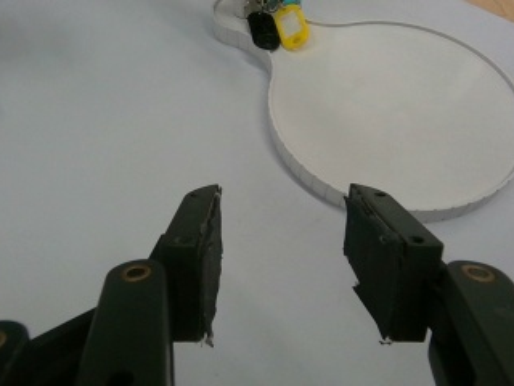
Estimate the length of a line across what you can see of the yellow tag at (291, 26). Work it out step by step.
Physical span ≈ 2.2 cm
Endpoints: (277, 31), (305, 23)
Span in pixels = √((305 − 277)² + (31 − 23)²) = 29 px
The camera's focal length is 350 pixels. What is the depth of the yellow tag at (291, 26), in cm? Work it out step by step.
Distance from the camera = focal length × physical span ÷ span in pixels = 350 × 2.2 ÷ 29 = 26.6 cm
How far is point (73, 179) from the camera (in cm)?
22.7
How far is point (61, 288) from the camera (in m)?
0.192
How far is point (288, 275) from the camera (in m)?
0.191
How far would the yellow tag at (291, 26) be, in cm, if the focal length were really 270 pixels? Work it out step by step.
Distance from the camera = focal length × physical span ÷ span in pixels = 270 × 2.2 ÷ 29 = 20.5 cm
